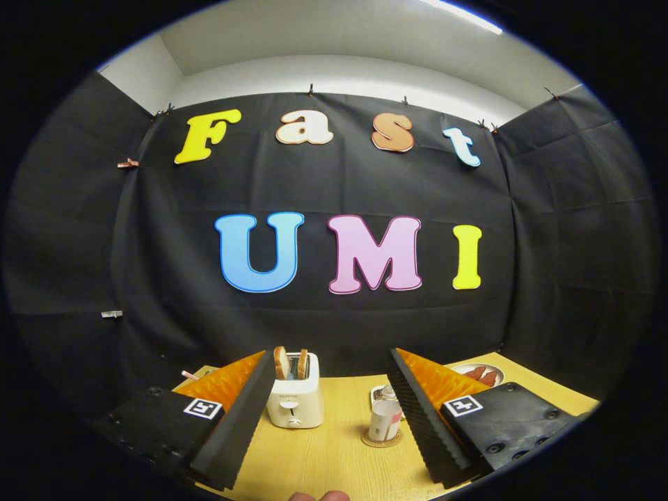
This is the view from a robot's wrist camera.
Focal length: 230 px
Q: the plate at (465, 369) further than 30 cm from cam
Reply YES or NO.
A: YES
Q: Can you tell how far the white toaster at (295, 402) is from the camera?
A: approx. 34.3 cm
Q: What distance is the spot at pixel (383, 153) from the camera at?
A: approx. 83.3 cm
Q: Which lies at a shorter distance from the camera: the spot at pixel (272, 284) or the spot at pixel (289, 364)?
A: the spot at pixel (289, 364)
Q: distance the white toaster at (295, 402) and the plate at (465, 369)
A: approx. 56.5 cm
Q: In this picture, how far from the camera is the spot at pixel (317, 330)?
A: approx. 71.5 cm
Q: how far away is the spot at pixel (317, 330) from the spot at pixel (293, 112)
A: approx. 100.5 cm
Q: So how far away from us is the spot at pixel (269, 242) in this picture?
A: approx. 72.7 cm
